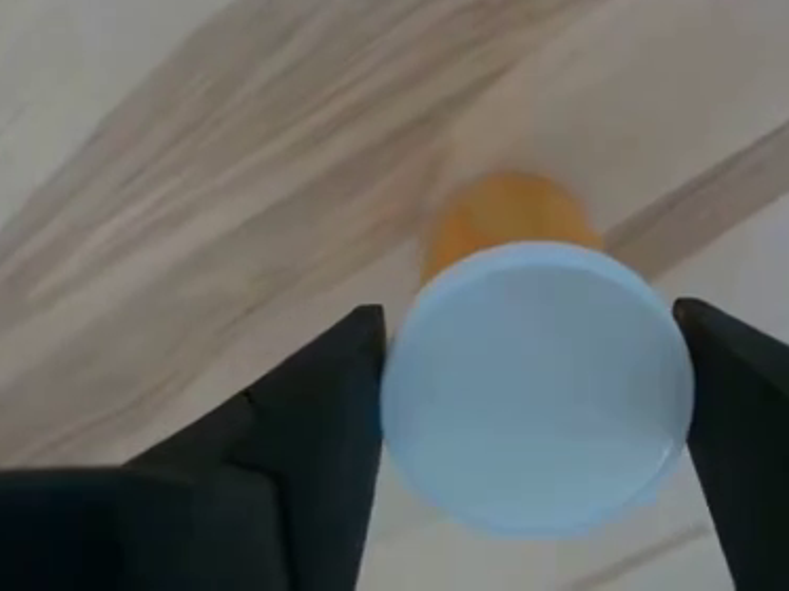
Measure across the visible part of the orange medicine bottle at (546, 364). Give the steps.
Physical size ≈ 4.0 cm
Edge pixels: (405, 318), (690, 412)
Size in the image = sqrt((690 - 405)^2 + (412 - 318)^2) = 300 px
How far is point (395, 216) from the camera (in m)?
0.16
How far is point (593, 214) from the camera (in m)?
0.15
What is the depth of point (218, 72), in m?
0.15
